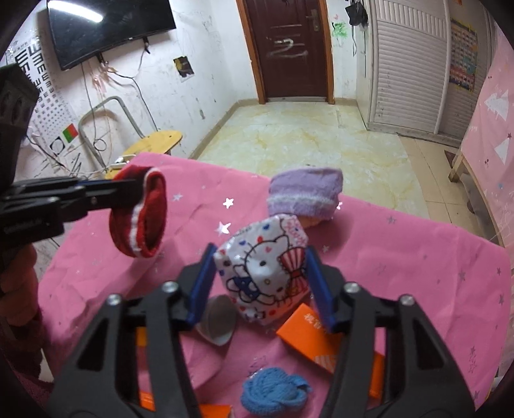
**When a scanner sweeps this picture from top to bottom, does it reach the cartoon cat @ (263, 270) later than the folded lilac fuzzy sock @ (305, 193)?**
yes

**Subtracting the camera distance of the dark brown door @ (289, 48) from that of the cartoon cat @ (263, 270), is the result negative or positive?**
negative

